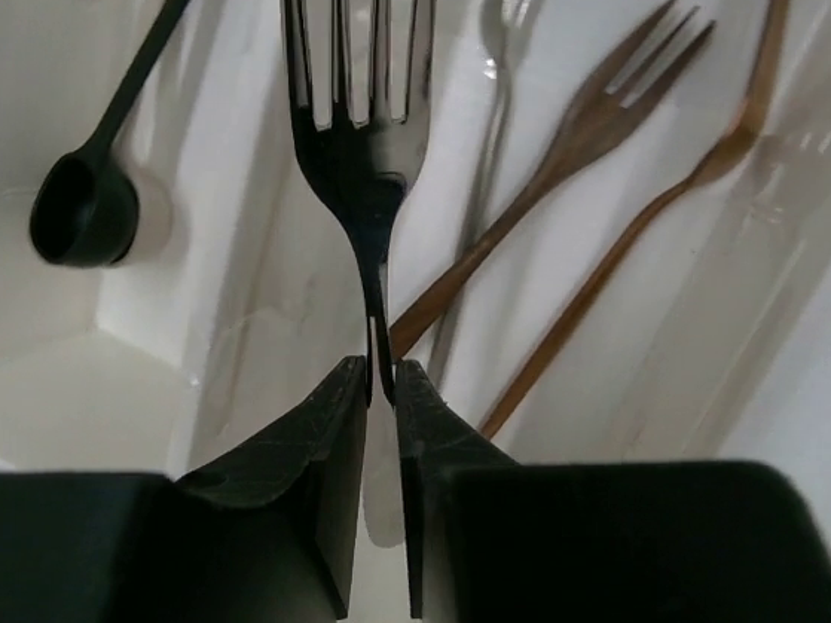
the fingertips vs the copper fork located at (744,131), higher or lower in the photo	lower
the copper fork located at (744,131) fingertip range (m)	0.145
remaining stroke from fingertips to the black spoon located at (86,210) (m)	0.100
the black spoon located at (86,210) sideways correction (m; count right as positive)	-0.123
